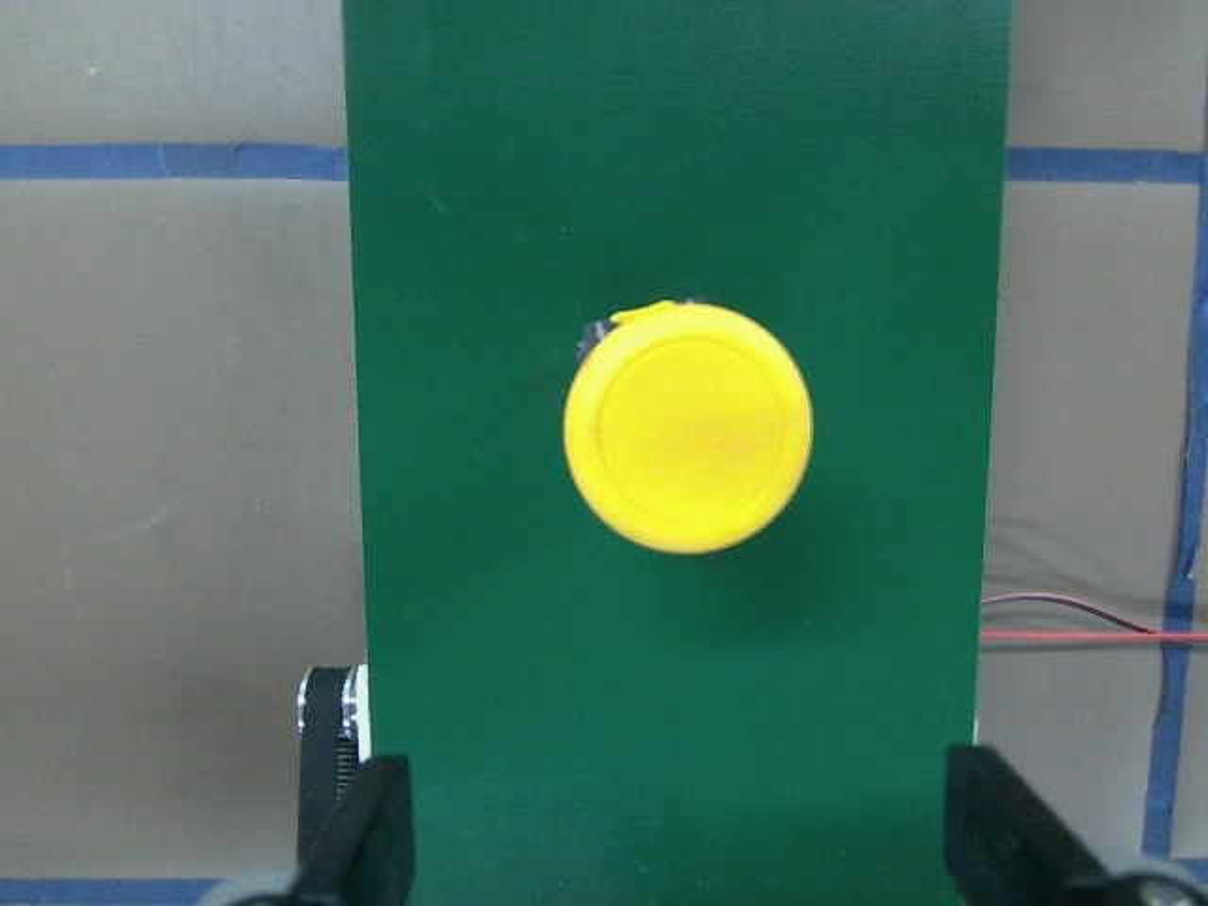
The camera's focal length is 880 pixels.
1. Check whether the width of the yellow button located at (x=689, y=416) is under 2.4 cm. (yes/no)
no
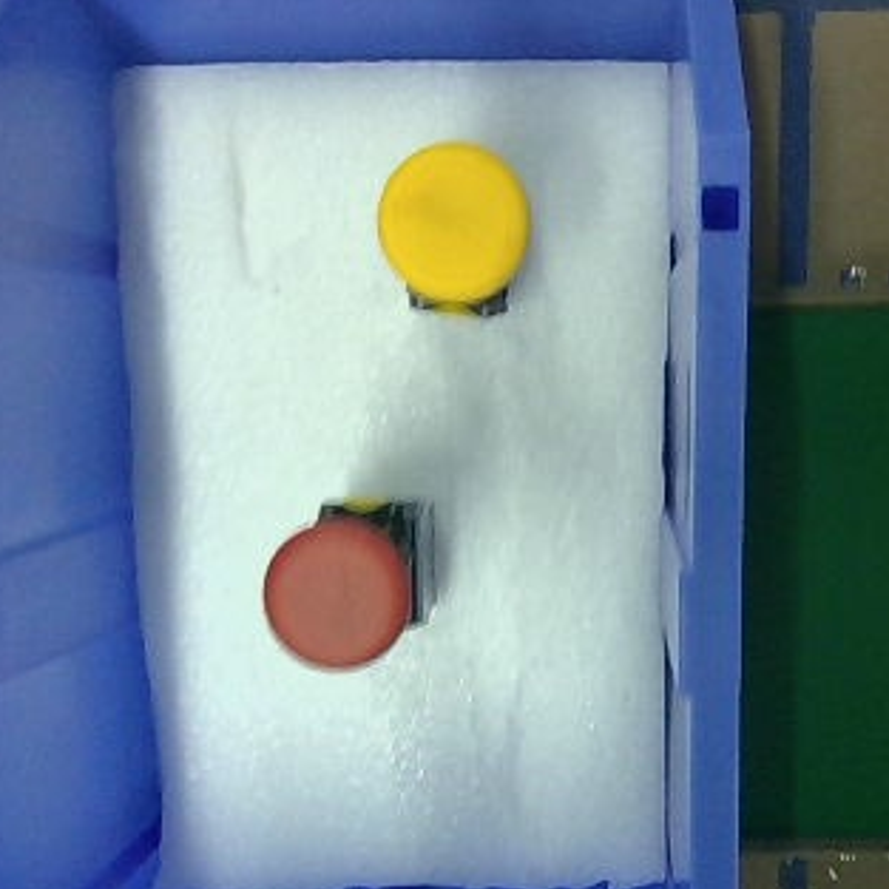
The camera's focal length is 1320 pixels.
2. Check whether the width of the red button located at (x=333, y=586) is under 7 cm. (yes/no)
yes
